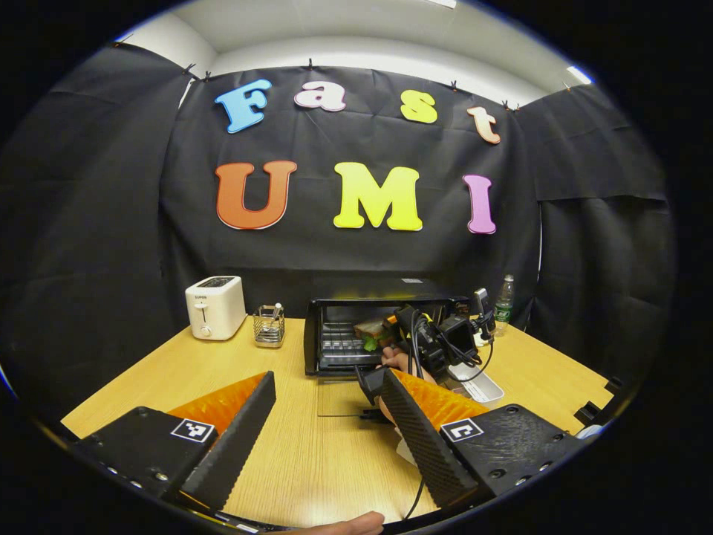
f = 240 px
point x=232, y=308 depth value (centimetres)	55.0
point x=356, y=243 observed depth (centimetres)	80.2
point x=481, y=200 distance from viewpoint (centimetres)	86.2
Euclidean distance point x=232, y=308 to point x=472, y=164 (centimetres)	110.4
